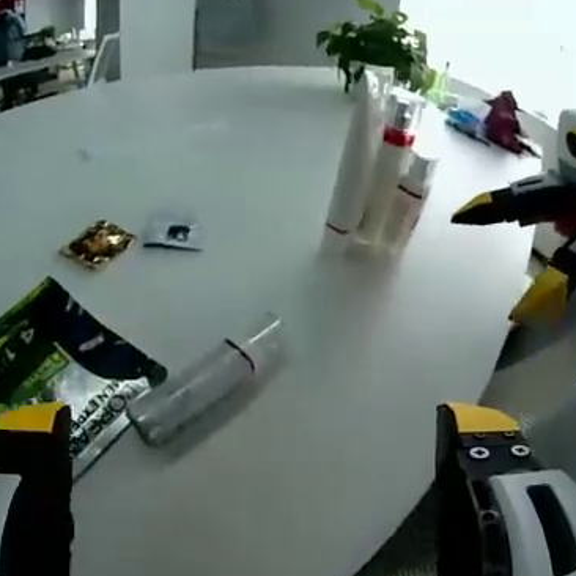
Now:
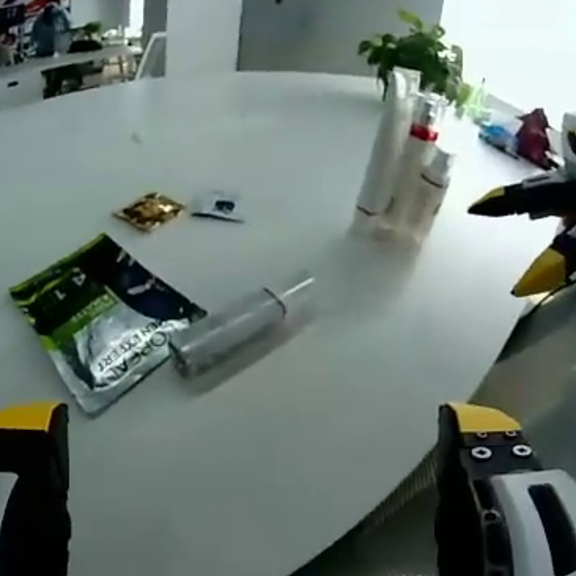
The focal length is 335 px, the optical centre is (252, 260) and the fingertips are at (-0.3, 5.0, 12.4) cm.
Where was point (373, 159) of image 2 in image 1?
[344, 170]
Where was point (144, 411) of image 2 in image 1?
[109, 487]
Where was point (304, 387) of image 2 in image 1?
[280, 447]
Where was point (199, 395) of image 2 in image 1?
[167, 465]
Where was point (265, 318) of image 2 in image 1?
[229, 376]
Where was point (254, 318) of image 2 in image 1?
[217, 376]
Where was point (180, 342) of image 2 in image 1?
[137, 411]
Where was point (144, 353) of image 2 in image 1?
[103, 421]
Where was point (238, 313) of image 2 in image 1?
[199, 371]
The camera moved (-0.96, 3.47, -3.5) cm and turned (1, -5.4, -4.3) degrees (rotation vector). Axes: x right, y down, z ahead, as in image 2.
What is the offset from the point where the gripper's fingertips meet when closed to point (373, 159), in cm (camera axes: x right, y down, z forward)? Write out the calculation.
Match in image 1: (344, 170)
Lens distortion: too large to triangulate
Estimated depth ≈ 30.8 cm
Right of the camera ≈ 12.1 cm
Down from the camera ≈ -10.0 cm
Offset = (right, down, depth) - fingertips = (12.1, -10.0, 30.8) - (-0.3, 5.0, 12.4) = (12.4, -15.0, 18.4) cm
Between the fingers? no
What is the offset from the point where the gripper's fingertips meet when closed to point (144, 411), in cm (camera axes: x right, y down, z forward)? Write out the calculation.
Match in image 1: (109, 487)
Lens distortion: too large to triangulate
Estimated depth ≈ 19.4 cm
Right of the camera ≈ -7.1 cm
Down from the camera ≈ 9.9 cm
Offset = (right, down, depth) - fingertips = (-7.1, 9.9, 19.4) - (-0.3, 5.0, 12.4) = (-6.8, 4.9, 7.0) cm
Between the fingers? no
